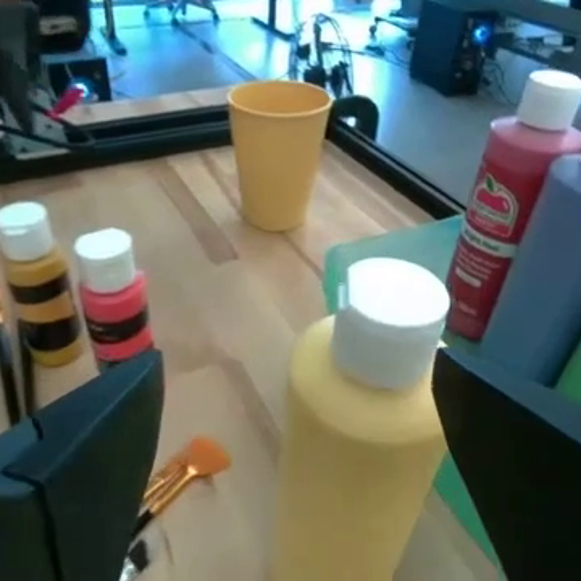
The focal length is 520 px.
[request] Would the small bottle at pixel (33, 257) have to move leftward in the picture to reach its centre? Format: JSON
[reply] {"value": "no"}
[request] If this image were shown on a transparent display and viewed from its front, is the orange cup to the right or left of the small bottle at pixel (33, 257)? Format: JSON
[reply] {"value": "right"}
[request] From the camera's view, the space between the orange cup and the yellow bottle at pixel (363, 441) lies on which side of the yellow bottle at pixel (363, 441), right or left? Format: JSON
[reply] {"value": "left"}
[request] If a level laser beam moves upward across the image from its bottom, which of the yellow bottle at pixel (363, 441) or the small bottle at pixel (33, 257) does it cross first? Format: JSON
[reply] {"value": "the yellow bottle"}
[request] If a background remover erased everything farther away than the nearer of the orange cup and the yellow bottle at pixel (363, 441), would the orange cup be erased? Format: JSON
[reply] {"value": "yes"}
